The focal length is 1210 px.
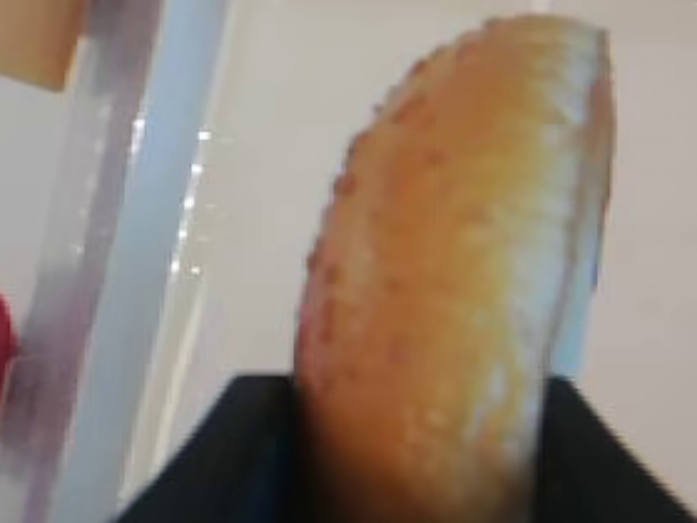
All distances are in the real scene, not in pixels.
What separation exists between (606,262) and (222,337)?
0.444ft

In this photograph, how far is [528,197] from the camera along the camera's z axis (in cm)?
11.2

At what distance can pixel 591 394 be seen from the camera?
1.156 feet

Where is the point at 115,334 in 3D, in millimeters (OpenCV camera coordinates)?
(-78, 25, 415)

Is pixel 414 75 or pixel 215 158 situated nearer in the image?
pixel 414 75

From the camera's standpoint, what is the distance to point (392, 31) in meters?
0.389

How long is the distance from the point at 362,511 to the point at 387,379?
0.041 feet

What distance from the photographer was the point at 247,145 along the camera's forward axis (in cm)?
41.2

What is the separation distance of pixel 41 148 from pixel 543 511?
389mm

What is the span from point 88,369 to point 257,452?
320mm

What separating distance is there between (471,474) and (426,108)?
37 mm

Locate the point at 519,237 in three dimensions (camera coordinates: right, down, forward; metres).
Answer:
(0.016, -0.002, 0.110)

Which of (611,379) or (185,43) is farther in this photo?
(185,43)

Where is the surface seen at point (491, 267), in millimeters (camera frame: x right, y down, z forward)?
(13, 1, 109)

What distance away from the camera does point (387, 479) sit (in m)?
0.109

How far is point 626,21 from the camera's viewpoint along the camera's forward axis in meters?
0.352

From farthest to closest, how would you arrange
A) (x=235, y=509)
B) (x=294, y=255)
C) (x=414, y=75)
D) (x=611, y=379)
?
(x=294, y=255) > (x=611, y=379) > (x=414, y=75) > (x=235, y=509)

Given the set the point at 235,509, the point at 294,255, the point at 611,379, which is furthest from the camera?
the point at 294,255

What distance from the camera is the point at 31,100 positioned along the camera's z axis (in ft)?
1.515

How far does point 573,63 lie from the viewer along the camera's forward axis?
12.5 cm

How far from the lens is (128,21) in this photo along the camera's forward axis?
44.2 cm

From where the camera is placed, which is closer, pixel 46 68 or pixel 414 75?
pixel 414 75
